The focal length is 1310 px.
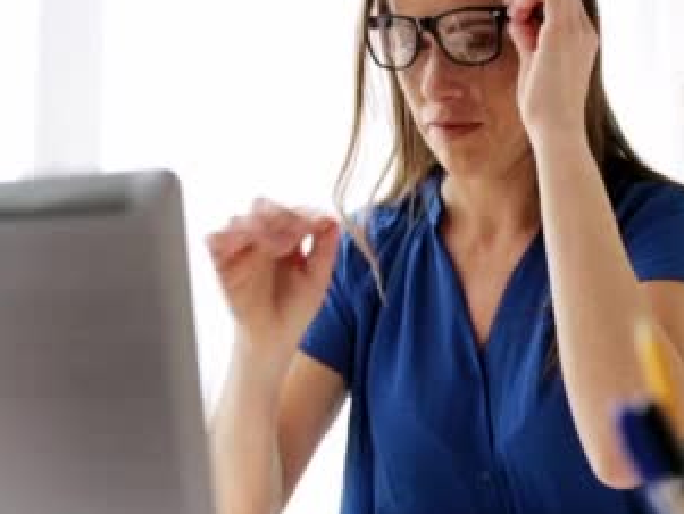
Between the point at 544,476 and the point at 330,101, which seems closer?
the point at 544,476

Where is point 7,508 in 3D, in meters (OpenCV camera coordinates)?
(-0.16, 0.12, 0.64)

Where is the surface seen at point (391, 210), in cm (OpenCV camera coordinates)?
(6, -6, 167)

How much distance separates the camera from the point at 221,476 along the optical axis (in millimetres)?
1392

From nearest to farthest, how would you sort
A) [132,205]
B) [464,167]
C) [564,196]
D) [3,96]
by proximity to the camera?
[132,205] → [564,196] → [464,167] → [3,96]

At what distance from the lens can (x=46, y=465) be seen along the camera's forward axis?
2.05ft

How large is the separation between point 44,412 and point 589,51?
30.7 inches

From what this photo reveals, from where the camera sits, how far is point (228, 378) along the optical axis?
1352mm

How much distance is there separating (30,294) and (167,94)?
2.30m

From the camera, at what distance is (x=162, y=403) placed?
1.90ft

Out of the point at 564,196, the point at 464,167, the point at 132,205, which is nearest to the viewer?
the point at 132,205

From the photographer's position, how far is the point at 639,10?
3295 mm

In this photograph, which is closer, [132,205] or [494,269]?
[132,205]

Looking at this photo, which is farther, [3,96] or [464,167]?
[3,96]

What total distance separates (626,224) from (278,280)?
0.43 meters

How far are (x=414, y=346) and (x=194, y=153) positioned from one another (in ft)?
4.82

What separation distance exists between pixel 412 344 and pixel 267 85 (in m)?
1.59

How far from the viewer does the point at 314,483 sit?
2.99 meters

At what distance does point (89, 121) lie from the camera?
271 cm

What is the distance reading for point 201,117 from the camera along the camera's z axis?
291 cm

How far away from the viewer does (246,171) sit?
9.70ft

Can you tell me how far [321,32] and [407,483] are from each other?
1775 millimetres

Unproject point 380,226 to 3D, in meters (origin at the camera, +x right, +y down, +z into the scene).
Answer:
(0.05, -0.04, 1.66)
